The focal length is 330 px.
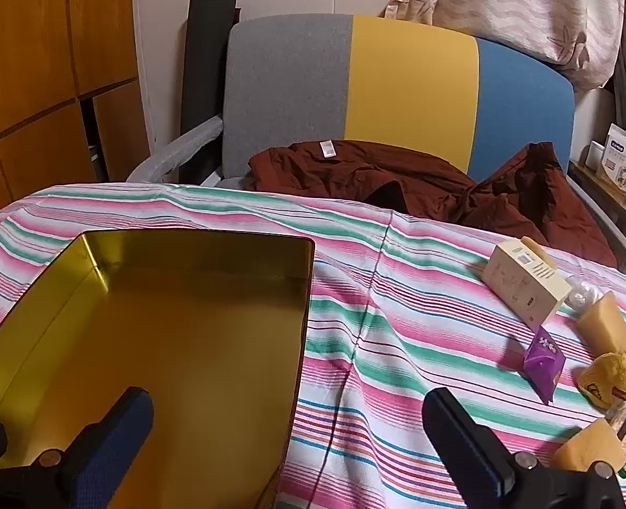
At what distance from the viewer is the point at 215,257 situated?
0.321 metres

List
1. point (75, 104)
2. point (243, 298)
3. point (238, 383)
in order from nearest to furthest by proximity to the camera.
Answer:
point (238, 383), point (243, 298), point (75, 104)

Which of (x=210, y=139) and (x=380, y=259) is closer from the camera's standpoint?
(x=380, y=259)

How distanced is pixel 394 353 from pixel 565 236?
0.696 metres

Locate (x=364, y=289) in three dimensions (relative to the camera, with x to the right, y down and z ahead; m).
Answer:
(0.049, 0.033, 0.308)

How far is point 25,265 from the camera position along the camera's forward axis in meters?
0.338

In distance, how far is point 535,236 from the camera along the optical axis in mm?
533

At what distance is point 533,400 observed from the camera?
8.71 inches

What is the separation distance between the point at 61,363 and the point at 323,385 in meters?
0.243

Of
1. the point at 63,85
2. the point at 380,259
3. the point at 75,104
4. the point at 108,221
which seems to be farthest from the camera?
the point at 75,104

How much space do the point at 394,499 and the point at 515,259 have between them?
266mm

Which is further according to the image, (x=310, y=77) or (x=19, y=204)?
(x=310, y=77)

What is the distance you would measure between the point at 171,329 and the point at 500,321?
32.9 cm

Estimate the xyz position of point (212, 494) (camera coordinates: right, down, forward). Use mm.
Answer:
(-62, 153, 160)

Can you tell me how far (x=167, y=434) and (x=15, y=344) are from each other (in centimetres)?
18.9

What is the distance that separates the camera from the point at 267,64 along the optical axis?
2.828ft

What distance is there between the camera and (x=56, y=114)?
73.1cm

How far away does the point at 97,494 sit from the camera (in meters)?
0.051

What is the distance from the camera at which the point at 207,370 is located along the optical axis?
239 millimetres

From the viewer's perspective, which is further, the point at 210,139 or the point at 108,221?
the point at 210,139

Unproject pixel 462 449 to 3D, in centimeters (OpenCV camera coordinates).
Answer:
(4.3, 5.1, 7.1)

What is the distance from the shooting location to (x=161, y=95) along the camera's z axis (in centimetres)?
117.7

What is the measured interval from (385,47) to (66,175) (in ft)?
3.511
